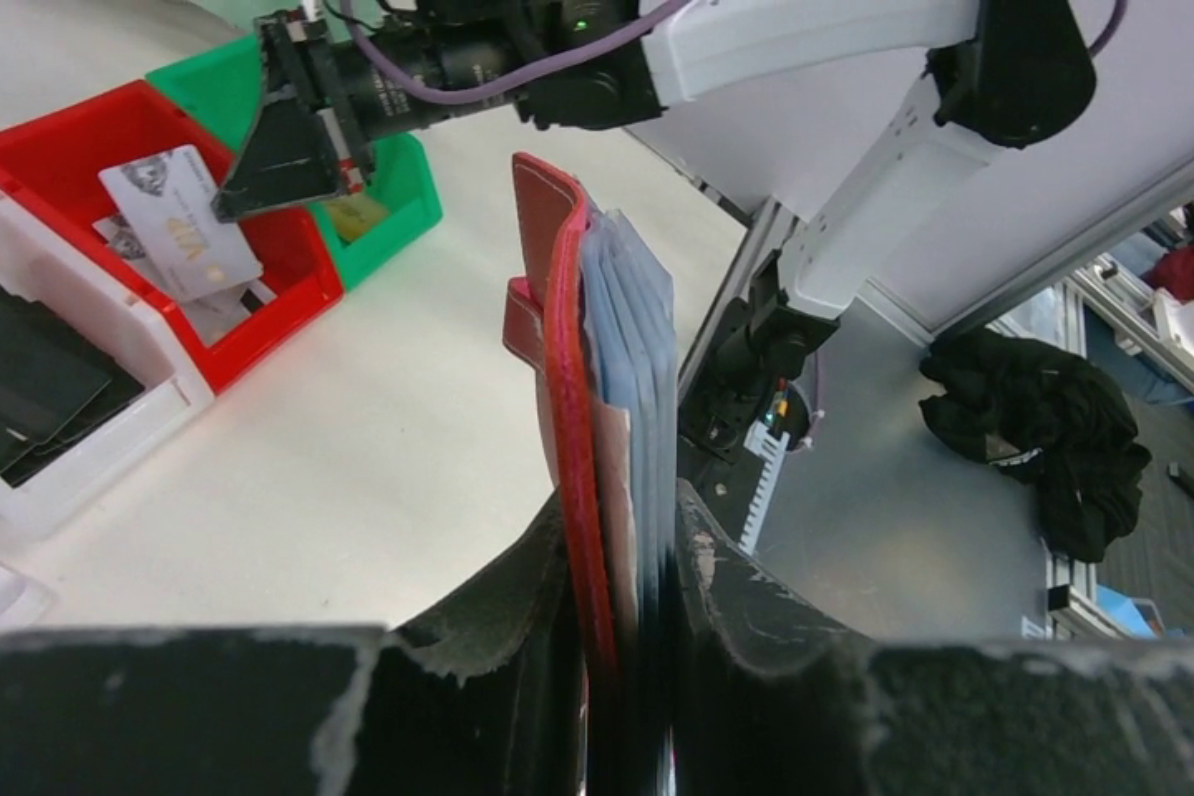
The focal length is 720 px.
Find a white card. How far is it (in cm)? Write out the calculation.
Position in the image: (161, 189)
Opposite edges: (145, 158), (218, 291)
Apparent size = sqrt((218 - 145)**2 + (291 - 158)**2) = 152 px
Physical size ~ 9.3 cm
Depth = focal length * physical size / apparent size = 720 * 9.3 / 152 = 44.1 cm
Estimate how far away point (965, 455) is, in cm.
85.7
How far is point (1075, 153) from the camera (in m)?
0.74
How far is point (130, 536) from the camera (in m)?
0.42
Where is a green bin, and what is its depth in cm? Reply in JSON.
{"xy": [211, 83], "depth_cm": 51.0}
